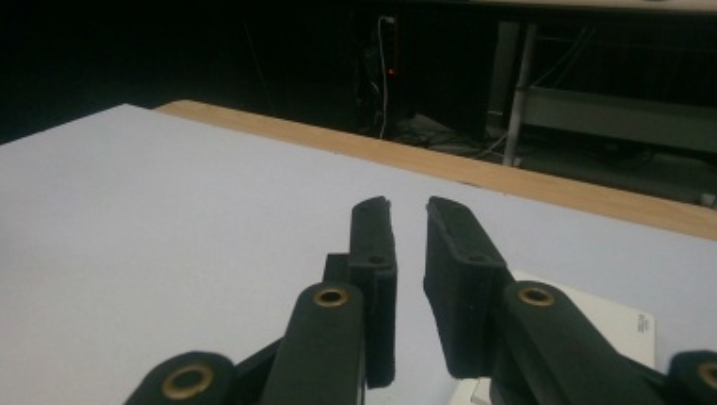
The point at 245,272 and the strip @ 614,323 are 24.7 cm apart.
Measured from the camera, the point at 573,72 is 190.8 cm away.
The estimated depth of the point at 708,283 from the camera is 29.1 cm.
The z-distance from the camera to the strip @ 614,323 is 23.3 cm.
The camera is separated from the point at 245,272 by 31.0 cm.
